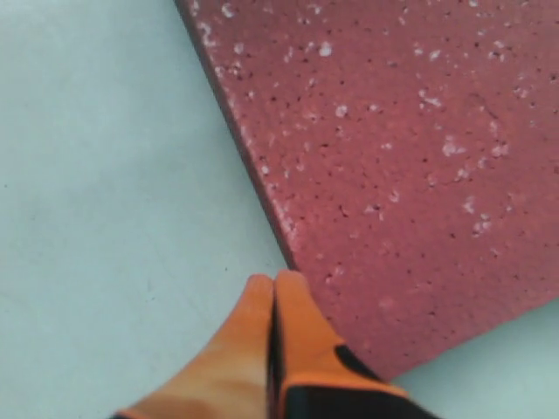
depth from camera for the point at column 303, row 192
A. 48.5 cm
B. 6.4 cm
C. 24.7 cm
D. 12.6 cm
D. 12.6 cm
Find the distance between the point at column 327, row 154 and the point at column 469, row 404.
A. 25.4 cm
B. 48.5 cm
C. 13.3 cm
C. 13.3 cm
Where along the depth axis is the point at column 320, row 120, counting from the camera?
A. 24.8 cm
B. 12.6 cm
B. 12.6 cm
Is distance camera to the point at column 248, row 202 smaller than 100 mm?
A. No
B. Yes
A. No
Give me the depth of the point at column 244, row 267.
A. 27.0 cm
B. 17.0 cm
B. 17.0 cm
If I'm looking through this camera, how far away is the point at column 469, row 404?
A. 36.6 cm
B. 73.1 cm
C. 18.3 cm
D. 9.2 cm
C. 18.3 cm
